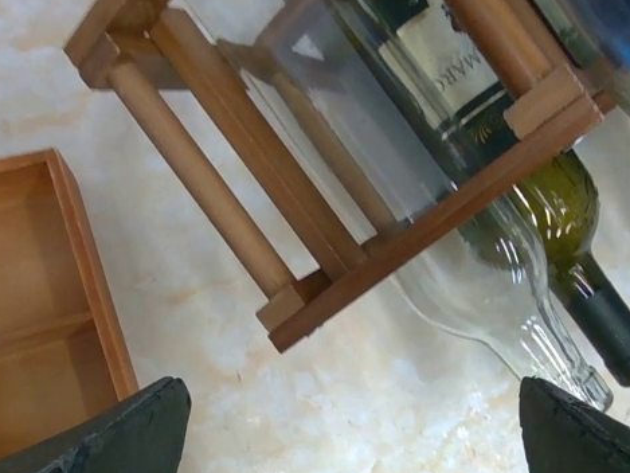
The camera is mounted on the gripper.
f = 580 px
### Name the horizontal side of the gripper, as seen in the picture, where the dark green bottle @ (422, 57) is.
Right.

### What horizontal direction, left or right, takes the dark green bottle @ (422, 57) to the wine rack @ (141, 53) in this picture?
Left.

